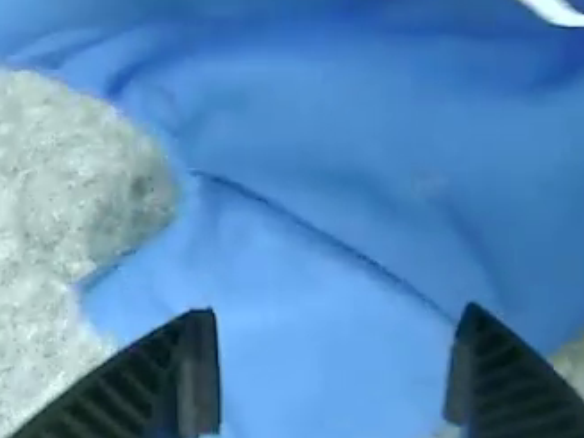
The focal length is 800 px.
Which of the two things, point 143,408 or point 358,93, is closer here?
point 143,408

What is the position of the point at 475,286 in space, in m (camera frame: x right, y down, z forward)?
(0.046, 0.017, 0.203)

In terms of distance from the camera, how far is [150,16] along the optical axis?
6.32 inches

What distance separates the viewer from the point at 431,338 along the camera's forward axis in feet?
0.693

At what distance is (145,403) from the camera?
0.351ft

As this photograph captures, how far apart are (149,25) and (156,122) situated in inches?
0.87

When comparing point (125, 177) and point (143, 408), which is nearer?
point (143, 408)

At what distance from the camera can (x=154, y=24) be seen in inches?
6.42

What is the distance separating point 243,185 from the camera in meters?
0.186

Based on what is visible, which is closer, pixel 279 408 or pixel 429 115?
pixel 429 115

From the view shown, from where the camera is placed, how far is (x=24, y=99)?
0.562 feet

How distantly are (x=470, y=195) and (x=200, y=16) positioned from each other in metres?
0.076

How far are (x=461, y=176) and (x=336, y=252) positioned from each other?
0.114 feet

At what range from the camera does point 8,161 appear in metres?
0.178

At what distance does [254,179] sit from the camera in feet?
0.608

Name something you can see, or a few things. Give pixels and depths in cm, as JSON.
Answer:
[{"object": "blue shirt", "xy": [465, 127], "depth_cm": 18.2}]

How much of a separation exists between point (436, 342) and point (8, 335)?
0.359 ft

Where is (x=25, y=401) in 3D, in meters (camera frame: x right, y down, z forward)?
(-0.070, 0.048, 0.211)
